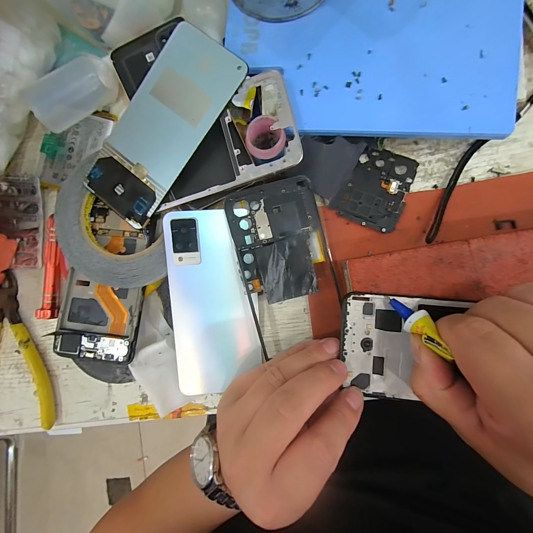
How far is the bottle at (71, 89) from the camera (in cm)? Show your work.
Endpoints: (33, 114), (113, 67)
Physical size ≈ 8.2 cm
Apparent size = √((113 - 33)² + (114 - 67)²) = 93 px
Focal length ≈ 250 px
Depth = focal length · physical size / apparent size = 250 · 8.2 / 93 = 22.0 cm
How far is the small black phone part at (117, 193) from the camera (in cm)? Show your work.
Endpoints: (91, 169), (149, 217)
Physical size ≈ 6.3 cm
Apparent size = √((149 - 91)² + (217 - 169)²) = 75 px
Depth = focal length · physical size / apparent size = 250 · 6.3 / 75 = 21.0 cm
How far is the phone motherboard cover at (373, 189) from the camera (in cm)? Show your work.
Endpoints: (390, 151), (358, 224)
Physical size ≈ 6.5 cm
Apparent size = √((390 - 358)² + (224 - 151)²) = 80 px
Depth = focal length · physical size / apparent size = 250 · 6.5 / 80 = 20.3 cm
